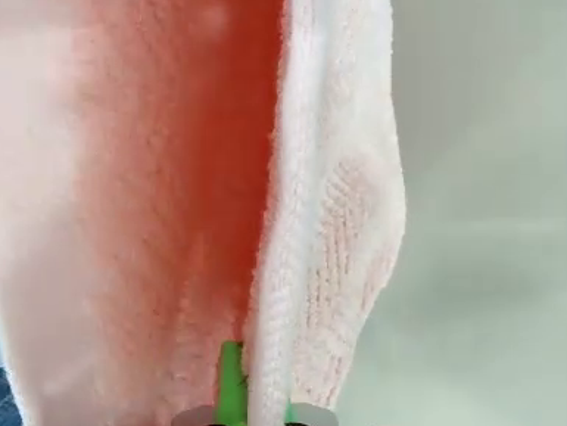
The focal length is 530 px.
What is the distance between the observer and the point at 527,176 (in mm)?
464

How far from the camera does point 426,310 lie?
20.74 inches

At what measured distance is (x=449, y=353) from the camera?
20.96 inches

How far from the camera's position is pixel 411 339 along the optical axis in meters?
0.540

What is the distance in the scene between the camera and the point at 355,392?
57.6 cm

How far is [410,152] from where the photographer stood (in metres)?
0.490

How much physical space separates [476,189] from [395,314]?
0.154 metres

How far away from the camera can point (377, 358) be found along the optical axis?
557 millimetres

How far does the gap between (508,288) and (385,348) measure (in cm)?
14.6

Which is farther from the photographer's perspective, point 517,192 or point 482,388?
point 482,388

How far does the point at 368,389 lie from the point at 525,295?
7.91 inches

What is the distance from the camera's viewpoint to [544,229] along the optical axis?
0.472 m

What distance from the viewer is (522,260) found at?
486mm

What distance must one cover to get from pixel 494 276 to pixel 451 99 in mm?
177

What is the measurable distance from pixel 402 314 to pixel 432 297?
0.120ft

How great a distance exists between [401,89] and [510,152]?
117mm

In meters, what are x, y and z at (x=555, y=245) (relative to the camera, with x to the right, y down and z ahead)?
(0.264, 0.030, 0.472)

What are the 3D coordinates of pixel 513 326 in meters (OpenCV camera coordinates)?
(0.236, 0.114, 0.505)

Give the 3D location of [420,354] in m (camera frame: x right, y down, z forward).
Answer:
(0.146, 0.149, 0.542)
